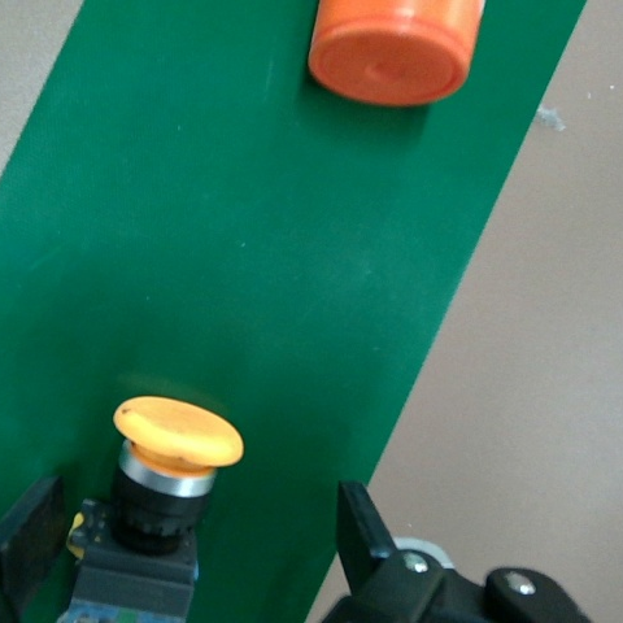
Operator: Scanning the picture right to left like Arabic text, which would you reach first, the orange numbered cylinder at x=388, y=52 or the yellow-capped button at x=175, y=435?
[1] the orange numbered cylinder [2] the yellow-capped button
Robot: 1
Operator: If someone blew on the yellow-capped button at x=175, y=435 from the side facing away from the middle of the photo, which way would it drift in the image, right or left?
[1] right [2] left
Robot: 1
